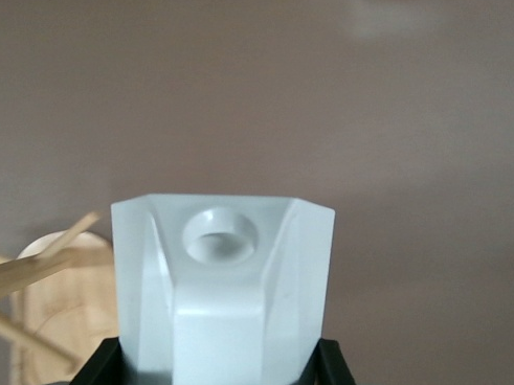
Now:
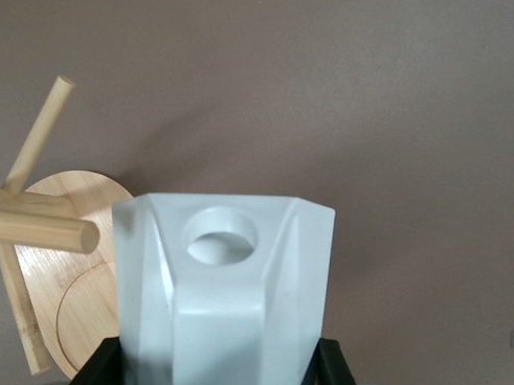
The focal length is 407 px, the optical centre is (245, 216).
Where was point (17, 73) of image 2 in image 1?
[65, 147]
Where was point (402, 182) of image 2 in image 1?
[328, 308]
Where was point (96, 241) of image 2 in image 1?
[76, 366]
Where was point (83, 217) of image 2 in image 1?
[78, 266]
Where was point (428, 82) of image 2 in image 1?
[371, 237]
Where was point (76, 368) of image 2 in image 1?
[35, 377]
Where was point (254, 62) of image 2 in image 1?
[243, 187]
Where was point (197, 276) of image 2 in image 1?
moved
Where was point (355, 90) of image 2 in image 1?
hidden
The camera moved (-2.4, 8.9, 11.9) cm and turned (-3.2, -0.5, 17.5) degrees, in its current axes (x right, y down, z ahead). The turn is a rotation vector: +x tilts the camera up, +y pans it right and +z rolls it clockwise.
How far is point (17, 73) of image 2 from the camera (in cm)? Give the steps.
In image 1: (65, 147)
Lens distortion: small
Corrected for the turn = (65, 147) rotated by (3.2, 0.5, -17.5) degrees = (52, 181)
Shift in y = 181 - 73 = 108 px
Pixels from centre = 181 - 216 = -35 px
Depth = (focal length * move down - pixels from centre * move ahead) / shift = (407 * 8.9 - (-35) * 11.9) / 108 = (3622.3 - (-416.5)) / 108 = 4038.8 / 108 = 37.4 cm
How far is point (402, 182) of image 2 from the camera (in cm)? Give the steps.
In image 1: (328, 308)
Lens distortion: small
Corrected for the turn = (328, 308) rotated by (3.2, 0.5, -17.5) degrees = (351, 255)
Shift in y = 255 - 182 = 73 px
Pixels from centre = 255 - 216 = 39 px
Depth = (focal length * move down - pixels from centre * move ahead) / shift = (407 * 8.9 - 39 * 11.9) / 73 = (3622.3 - 464.1) / 73 = 3158.2 / 73 = 43.3 cm
